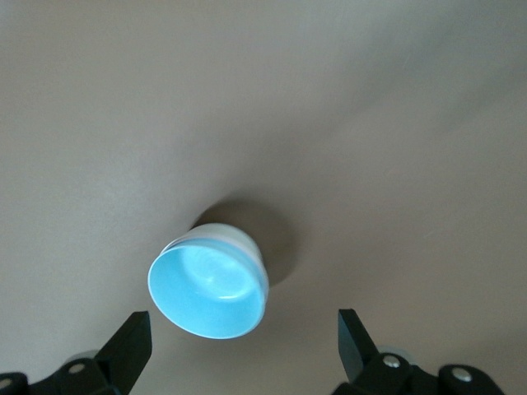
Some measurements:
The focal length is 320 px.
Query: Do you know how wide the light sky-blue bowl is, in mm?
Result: around 107 millimetres
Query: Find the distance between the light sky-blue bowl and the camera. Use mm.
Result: around 336 millimetres
